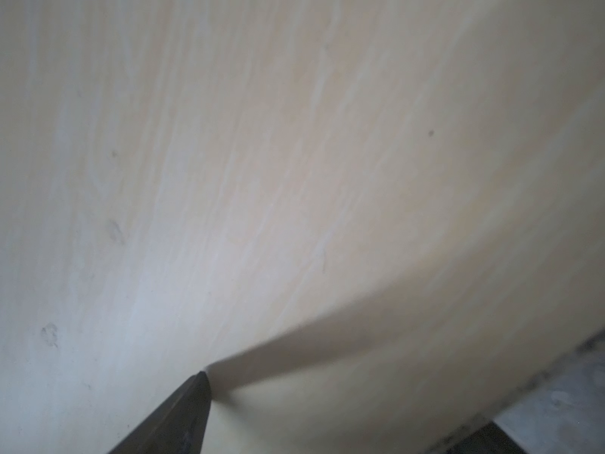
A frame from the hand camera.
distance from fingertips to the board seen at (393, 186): 7.3 cm
